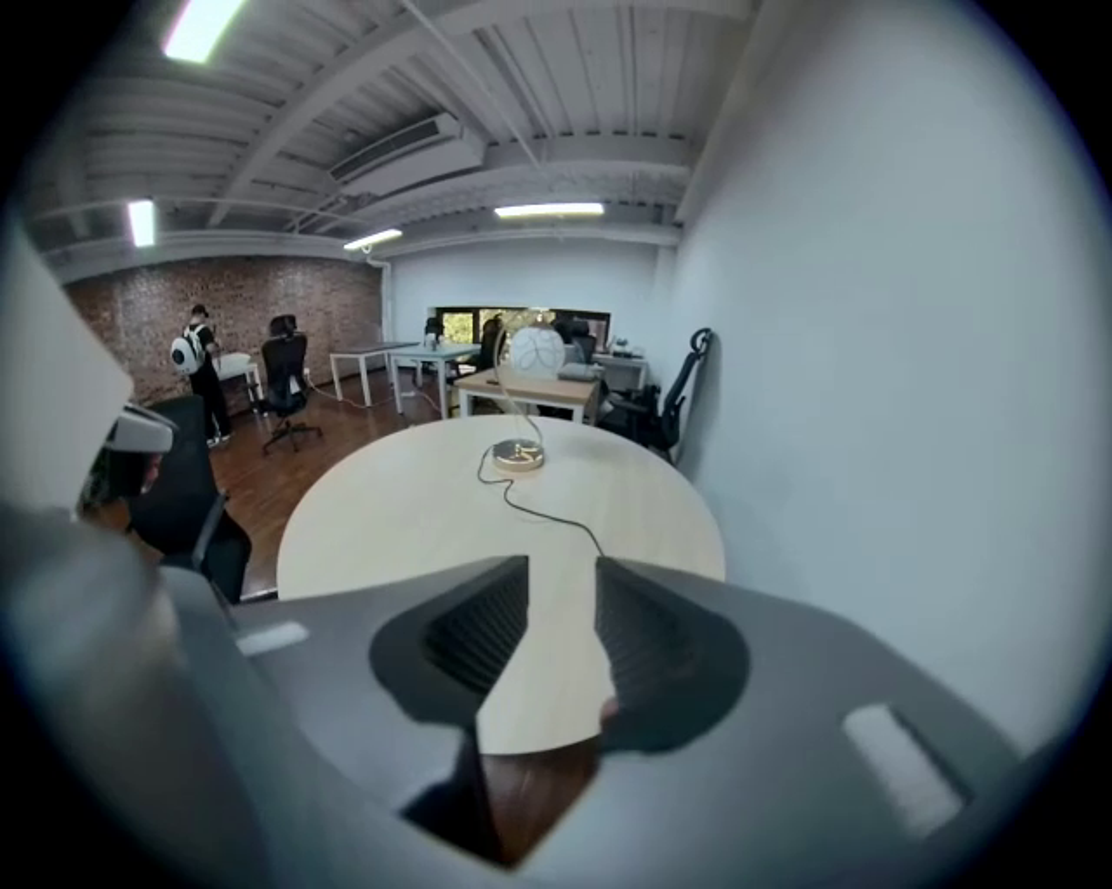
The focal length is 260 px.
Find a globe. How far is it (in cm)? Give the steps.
Position in the image: (534, 349)
Edges: (511, 343), (564, 356)
Size in pixels = sqrt((564 - 511)**2 + (356 - 343)**2) = 55 px
Real size ~ 11.8 cm
Depth = focal length * real size / size in pixels = 260 * 11.8 / 55 = 55.8 cm
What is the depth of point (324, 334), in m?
3.693
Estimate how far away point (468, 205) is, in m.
3.035
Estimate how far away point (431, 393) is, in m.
3.803
